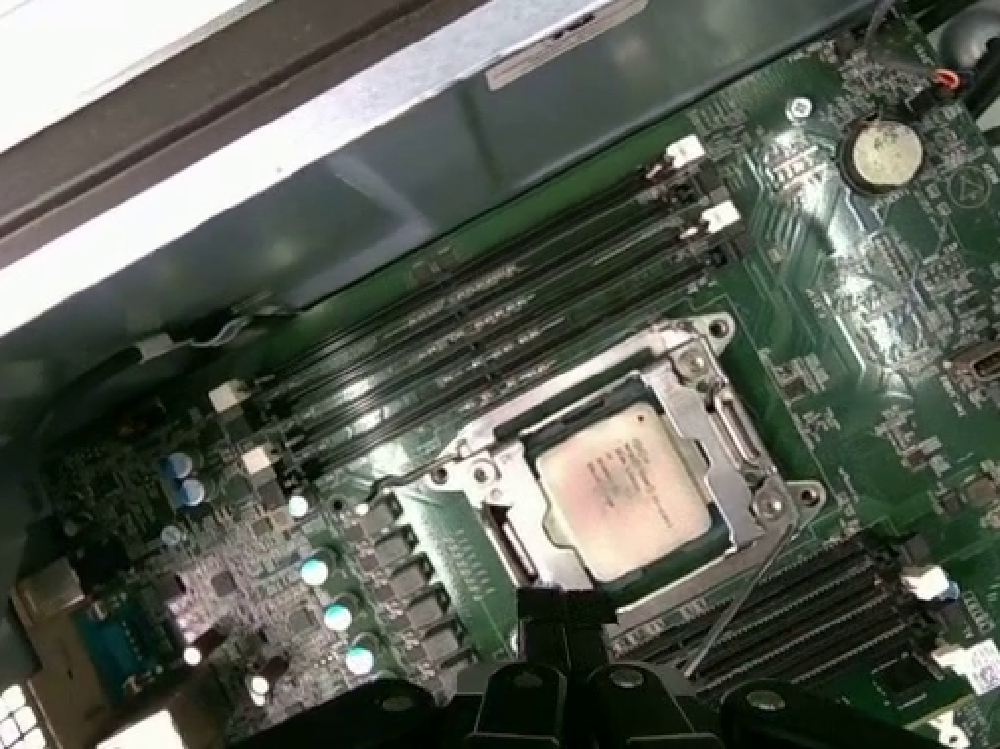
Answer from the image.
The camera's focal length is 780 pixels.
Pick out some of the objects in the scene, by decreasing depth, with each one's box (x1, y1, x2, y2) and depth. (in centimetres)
silver computer processor: [425, 314, 824, 628]; 22.4 cm
black cable: [26, 346, 146, 455]; 18.2 cm

